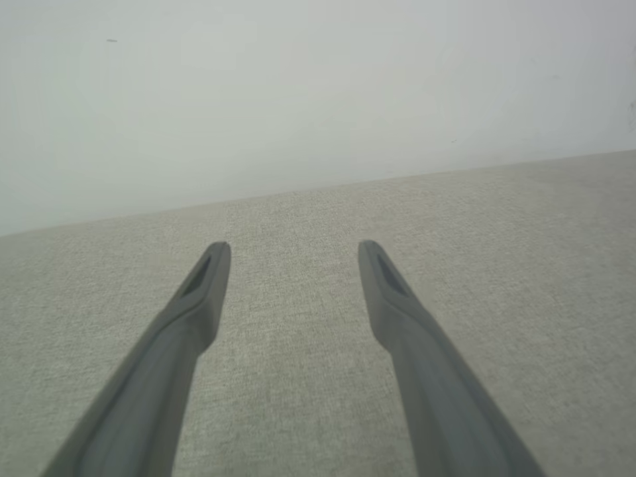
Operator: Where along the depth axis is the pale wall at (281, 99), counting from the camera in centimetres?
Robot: 45.0
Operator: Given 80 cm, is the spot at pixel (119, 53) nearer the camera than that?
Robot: yes
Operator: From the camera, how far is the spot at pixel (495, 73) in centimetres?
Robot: 49.1
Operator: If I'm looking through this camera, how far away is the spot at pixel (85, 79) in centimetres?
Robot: 39.0
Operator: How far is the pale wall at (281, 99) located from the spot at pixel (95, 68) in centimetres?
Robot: 24.1
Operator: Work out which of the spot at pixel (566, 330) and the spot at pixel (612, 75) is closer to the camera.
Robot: spot at pixel (566, 330)
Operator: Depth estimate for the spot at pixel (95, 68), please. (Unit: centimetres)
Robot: 38.7
